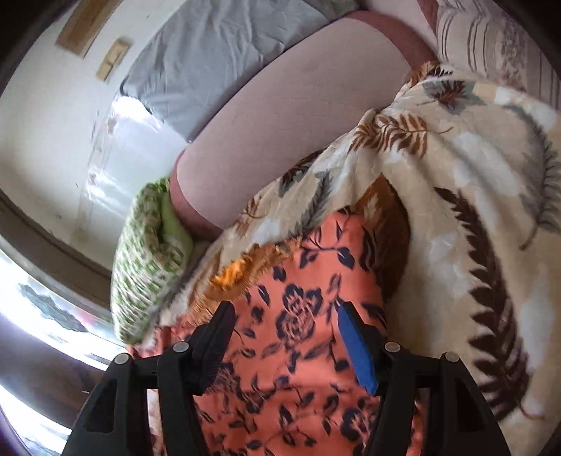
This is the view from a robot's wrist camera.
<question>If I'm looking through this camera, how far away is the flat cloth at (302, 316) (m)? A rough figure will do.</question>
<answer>Roughly 0.21 m.</answer>
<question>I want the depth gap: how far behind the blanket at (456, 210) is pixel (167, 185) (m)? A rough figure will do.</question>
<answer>by 0.46 m</answer>
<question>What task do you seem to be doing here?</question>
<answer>Handling or folding cloth</answer>
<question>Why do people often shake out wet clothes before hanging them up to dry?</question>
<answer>Shaking them out helps remove creases so they dry smoother.</answer>
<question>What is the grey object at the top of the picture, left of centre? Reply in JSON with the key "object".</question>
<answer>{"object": "pillow or cushion"}</answer>
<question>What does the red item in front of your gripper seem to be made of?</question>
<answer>Printed fabric</answer>
